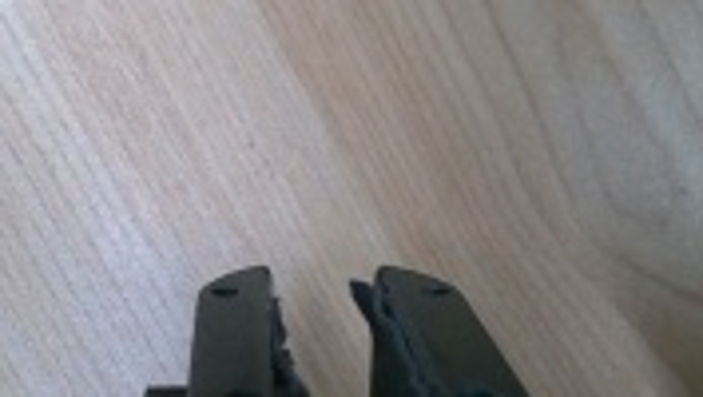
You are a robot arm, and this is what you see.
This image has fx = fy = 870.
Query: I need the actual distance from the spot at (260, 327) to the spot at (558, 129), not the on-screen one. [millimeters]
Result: 60 millimeters.
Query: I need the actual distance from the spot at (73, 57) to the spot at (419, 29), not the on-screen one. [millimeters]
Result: 51 millimeters.
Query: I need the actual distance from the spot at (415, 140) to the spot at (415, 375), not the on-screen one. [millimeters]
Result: 55 millimeters.
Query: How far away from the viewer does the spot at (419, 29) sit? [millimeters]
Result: 127 millimeters.
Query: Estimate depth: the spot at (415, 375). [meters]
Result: 0.08 meters.
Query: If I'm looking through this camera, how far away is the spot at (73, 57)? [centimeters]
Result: 13 centimeters.
